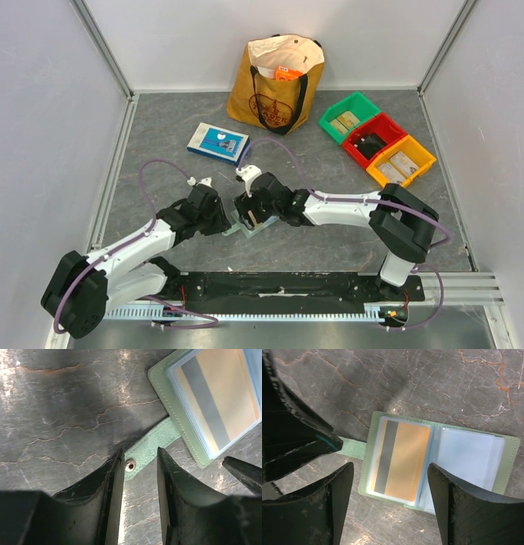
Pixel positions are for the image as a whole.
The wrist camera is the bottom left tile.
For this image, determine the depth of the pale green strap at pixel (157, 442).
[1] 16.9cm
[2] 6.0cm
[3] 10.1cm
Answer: [1] 16.9cm
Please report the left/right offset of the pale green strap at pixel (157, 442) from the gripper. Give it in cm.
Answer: right by 1.4cm
